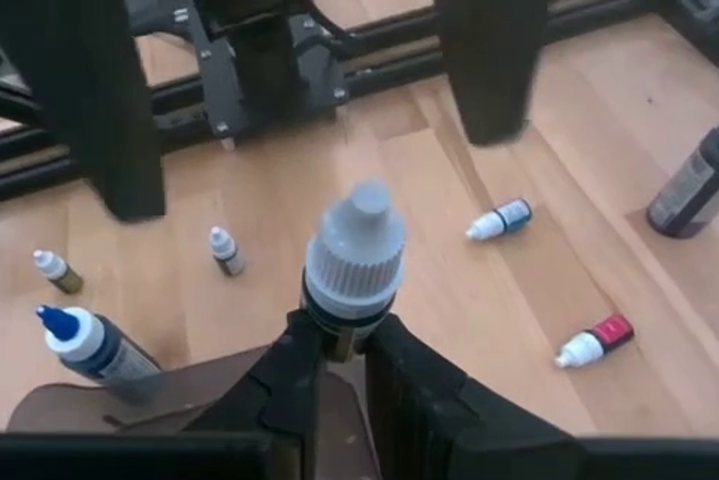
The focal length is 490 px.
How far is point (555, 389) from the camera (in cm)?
30.0
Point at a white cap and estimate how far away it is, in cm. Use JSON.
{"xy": [353, 251], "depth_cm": 8.1}
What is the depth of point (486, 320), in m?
0.33
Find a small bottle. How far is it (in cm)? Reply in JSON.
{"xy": [606, 337], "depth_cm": 29.3}
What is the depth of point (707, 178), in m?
0.29
